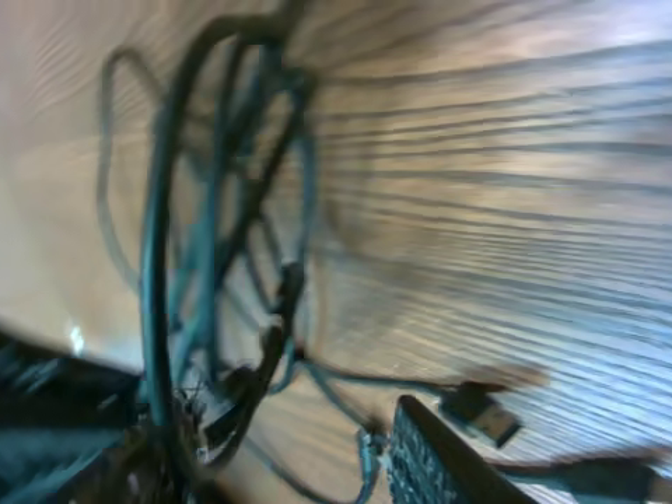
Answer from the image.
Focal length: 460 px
Prompt: What distance is the plug seen at (480, 410) from the camera at? (Unit: centimetres) Leave out the unit.
Response: 15.9

Prompt: Could you estimate how far the surface at (25, 314) is from the camera? (Unit: centimetres) Leave out the unit.
Response: 74.6

Prompt: ok so the surface at (632, 371) and the surface at (368, 254), which one is further away from the camera in this shot
Response: surface at (368, 254)

